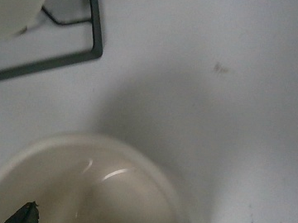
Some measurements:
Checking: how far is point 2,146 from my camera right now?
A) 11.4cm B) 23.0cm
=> B)
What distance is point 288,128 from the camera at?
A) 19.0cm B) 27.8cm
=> A)
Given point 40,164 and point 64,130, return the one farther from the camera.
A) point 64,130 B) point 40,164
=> A)
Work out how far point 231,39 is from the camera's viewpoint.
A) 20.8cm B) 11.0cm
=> A)
